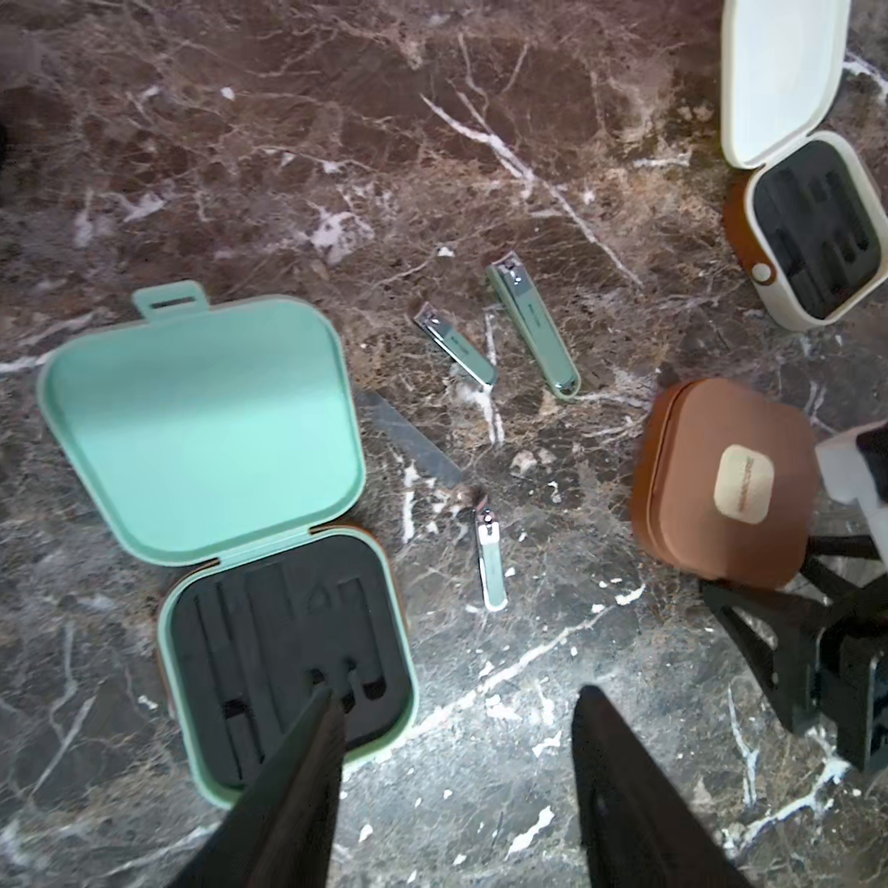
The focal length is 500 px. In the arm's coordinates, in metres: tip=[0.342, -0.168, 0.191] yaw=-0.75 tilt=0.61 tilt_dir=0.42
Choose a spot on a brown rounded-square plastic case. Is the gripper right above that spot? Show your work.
Brown rounded-square plastic case: at (715, 423)
Spot straight below the gripper: (369, 566)
Error right in the picture ~ 0.199 m
Error up in the picture ~ 0.072 m
Picture right, in the arm's axes = (cos(yaw), sin(yaw)) = (cos(-0.75), sin(-0.75)) = (0.732, -0.682)
Picture up, in the arm's axes = (-sin(yaw), cos(yaw)) = (0.682, 0.732)
Move = error right * picture right + error up * picture up = 0.199 * (0.732, -0.682) + 0.072 * (0.682, 0.732) = (0.195, -0.083) m
Goal = tip + move = (0.342, -0.168) + (0.195, -0.083) = (0.537, -0.251) m
Distance to move = sqrt(0.195**2 + (-0.083)**2) = 0.212 m
Lined up (within 0.02 m)? 0.212 >= 0.02, so no
